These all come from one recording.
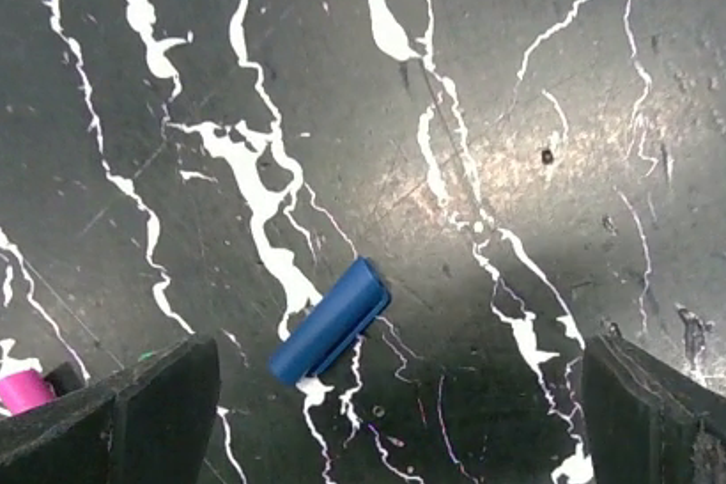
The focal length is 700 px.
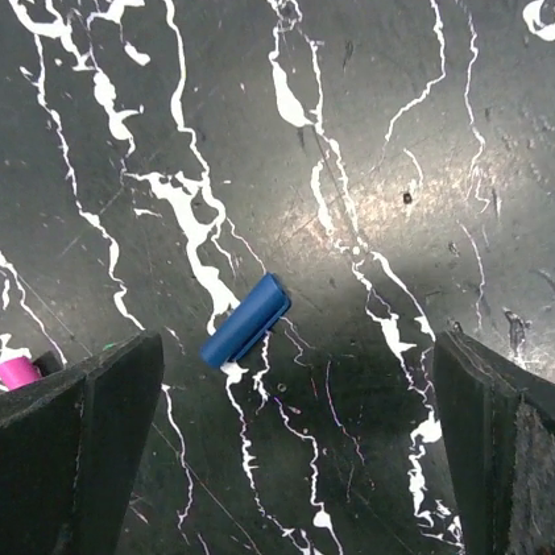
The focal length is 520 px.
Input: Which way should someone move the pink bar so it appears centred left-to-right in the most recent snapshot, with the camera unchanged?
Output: Right.
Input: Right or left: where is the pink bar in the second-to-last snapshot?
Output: Left.
